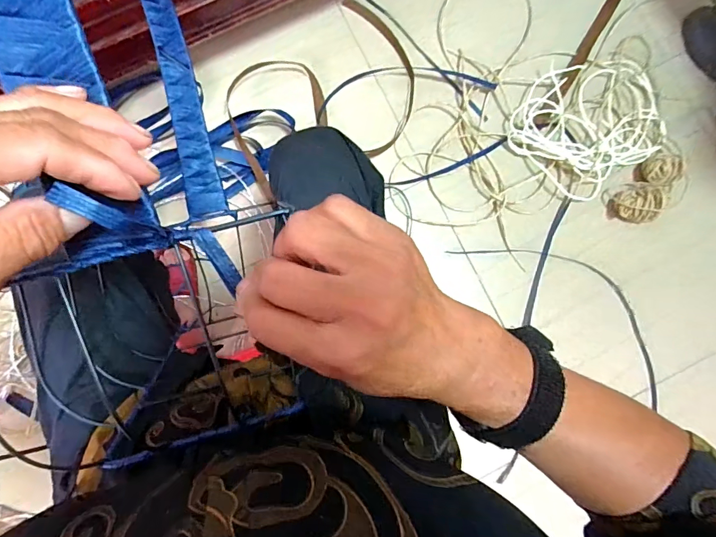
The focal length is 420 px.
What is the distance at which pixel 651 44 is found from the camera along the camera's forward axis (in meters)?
1.011

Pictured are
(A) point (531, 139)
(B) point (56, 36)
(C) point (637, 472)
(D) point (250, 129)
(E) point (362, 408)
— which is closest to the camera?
(B) point (56, 36)

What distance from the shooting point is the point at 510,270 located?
94.3 cm

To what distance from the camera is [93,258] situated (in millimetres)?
218

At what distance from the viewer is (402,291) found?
19.0 cm

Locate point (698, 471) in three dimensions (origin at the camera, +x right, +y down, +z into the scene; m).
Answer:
(0.194, 0.117, 0.265)

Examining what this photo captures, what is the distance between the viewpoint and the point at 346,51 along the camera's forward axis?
3.066ft

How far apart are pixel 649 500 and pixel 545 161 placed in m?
0.809

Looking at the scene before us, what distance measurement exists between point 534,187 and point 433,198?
21.7 cm

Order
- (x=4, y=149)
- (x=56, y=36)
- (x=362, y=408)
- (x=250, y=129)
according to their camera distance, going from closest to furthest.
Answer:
(x=4, y=149), (x=56, y=36), (x=362, y=408), (x=250, y=129)

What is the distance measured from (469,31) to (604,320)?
699 millimetres

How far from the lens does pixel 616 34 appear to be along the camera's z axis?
3.286ft

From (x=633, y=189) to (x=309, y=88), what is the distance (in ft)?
2.365

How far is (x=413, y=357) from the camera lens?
0.206m

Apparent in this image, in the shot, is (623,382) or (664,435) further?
(623,382)

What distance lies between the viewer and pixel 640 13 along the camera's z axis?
40.10 inches

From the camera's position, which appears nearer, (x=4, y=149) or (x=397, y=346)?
(x=4, y=149)

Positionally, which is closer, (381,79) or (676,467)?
(676,467)

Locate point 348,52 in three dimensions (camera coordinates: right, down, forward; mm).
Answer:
(-23, -475, 935)

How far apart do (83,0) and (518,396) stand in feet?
2.450

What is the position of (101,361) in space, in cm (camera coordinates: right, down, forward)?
(-25.3, 9.2, 39.3)

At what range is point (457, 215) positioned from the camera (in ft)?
3.050

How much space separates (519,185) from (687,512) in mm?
767
